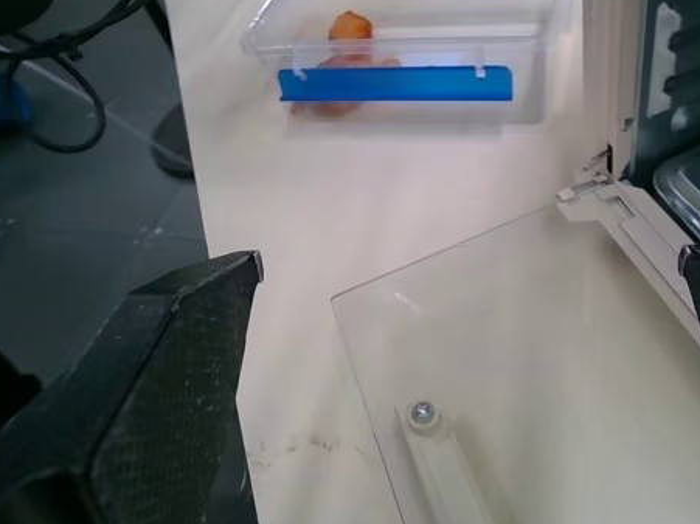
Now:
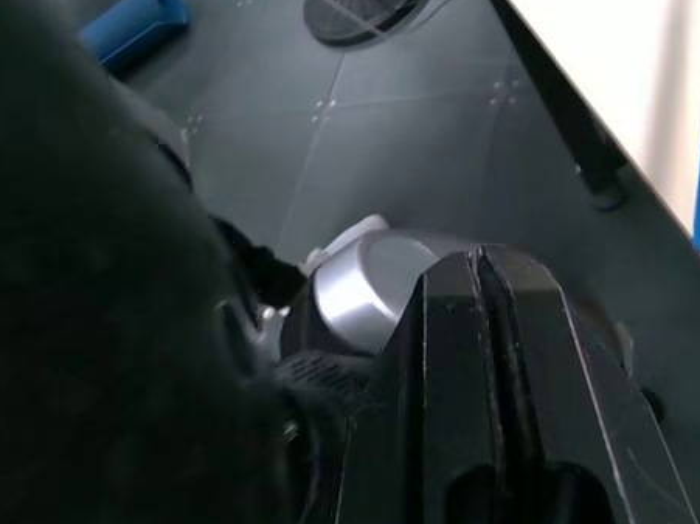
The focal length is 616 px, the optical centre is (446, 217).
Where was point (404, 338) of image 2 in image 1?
on the gripper
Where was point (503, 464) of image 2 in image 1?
on the gripper
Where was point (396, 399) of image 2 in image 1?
on the gripper
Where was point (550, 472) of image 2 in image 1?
on the gripper
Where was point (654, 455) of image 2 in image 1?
on the gripper
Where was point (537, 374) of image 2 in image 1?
on the gripper
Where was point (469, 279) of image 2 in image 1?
on the gripper
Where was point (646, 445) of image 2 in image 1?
on the gripper
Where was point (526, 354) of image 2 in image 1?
on the gripper
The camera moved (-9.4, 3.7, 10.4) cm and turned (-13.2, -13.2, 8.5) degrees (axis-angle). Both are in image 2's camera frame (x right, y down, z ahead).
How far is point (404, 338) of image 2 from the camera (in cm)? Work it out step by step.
Same point in image 1: it moves with the camera, so can't triangulate
Depth by eye ≈ 7.2 cm
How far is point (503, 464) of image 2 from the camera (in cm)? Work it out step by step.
Same point in image 1: it moves with the camera, so can't triangulate
Depth by eye ≈ 6.1 cm
